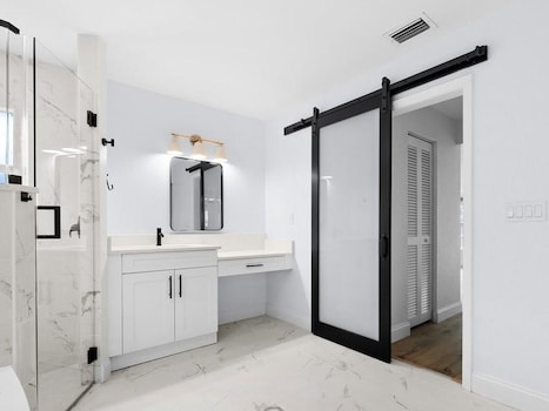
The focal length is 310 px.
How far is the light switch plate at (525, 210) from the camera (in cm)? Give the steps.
Endpoints: (504, 211), (547, 210)
Actual span ≈ 24.6 cm
Span in pixels = √((547 - 504)² + (211 - 210)²) = 43 px
Distance from the camera = focal length · actual span / span in pixels = 310 · 24.6 / 43 = 177.3 cm
